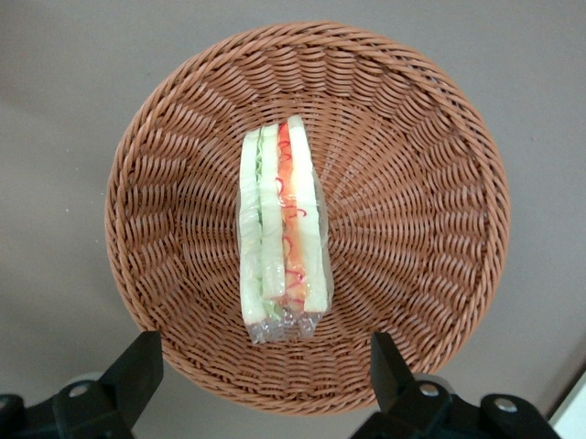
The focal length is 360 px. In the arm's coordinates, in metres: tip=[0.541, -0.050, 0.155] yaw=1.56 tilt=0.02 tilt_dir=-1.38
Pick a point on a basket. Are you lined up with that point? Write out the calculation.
Basket: pixel (429, 219)
Where the gripper would land: (273, 317)
Offset right in the picture ≈ 0.121 m
Offset up in the picture ≈ 0.031 m
Picture right, in the arm's axes = (cos(yaw), sin(yaw)) = (cos(1.56), sin(1.56)) = (0.011, 1.000)
Picture up, in the arm's axes = (-sin(yaw), cos(yaw)) = (-1.000, 0.011)
Move = offset right × picture right + offset up × picture up = 0.121 × (0.011, 1.000) + 0.031 × (-1.000, 0.011) = (-0.030, 0.121) m
Target = tip + move = (0.541, -0.050) + (-0.030, 0.121) = (0.511, 0.071) m
Length of the move = √((-0.030)² + 0.121²) = 0.125 m
Lined up (within 0.02 m)? 0.125 ≥ 0.02, so no
